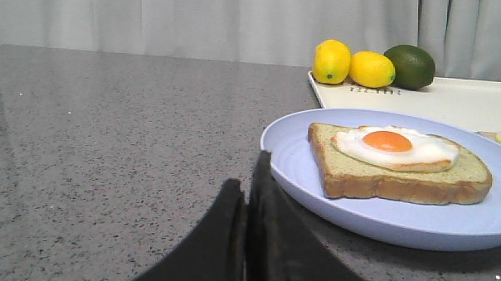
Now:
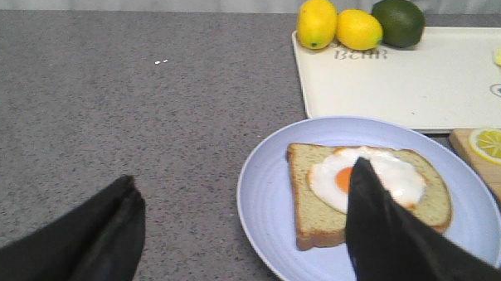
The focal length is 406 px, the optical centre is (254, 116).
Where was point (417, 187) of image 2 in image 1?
[451, 150]
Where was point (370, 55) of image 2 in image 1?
[384, 91]
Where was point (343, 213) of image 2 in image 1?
[374, 165]
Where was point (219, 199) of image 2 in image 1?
[238, 164]
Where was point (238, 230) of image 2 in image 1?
hidden
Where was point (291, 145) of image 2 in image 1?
[313, 124]
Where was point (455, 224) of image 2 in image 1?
[496, 192]
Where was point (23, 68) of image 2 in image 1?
[48, 78]
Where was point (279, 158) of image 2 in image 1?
[300, 138]
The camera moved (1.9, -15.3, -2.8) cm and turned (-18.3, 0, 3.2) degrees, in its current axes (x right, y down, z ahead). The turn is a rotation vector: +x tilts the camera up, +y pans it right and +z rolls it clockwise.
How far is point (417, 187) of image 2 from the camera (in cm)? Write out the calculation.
Match in image 1: (451, 150)
Lens distortion: small
Corrected for the turn = (451, 150) rotated by (18.3, 0, -3.2) degrees = (455, 7)
Disparity in y = 7 - 187 = -180 px
Pixels from centre = 7 - 116 = -109 px
Depth = (focal length * move down - pixels from centre * move ahead) / disparity = (406 * (-15.3) - (-109) * (-2.8)) / (-180) = (-6211.8 - 305.2) / (-180) = -6517 / (-180) = 36.2 cm
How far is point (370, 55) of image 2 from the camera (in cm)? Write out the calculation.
Match in image 1: (384, 91)
Lens distortion: small
Corrected for the turn = (384, 91) rotated by (18.3, 0, -3.2) degrees = (389, -55)
Disparity in y = -55 - 55 = -110 px
Pixels from centre = -55 - 116 = -171 px
Depth = (focal length * move down - pixels from centre * move ahead) / disparity = (406 * (-15.3) - (-171) * (-2.8)) / (-110) = (-6211.8 - 478.8) / (-110) = -6690.6 / (-110) = 60.8 cm
